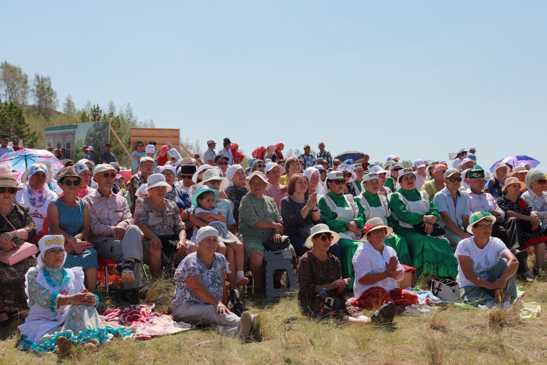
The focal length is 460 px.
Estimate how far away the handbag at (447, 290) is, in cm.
554.3
